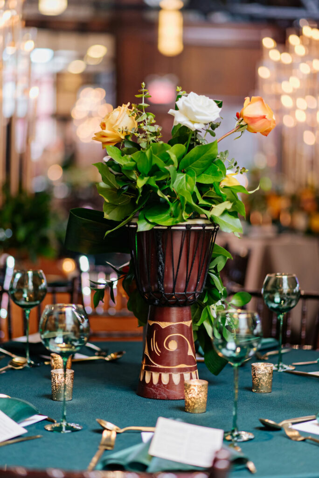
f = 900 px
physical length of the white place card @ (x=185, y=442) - 0.11 meters
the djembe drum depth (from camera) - 1.92 meters
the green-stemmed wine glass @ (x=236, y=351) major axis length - 0.24 meters
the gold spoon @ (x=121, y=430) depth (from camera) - 1.63 meters
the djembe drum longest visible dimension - 0.37 meters
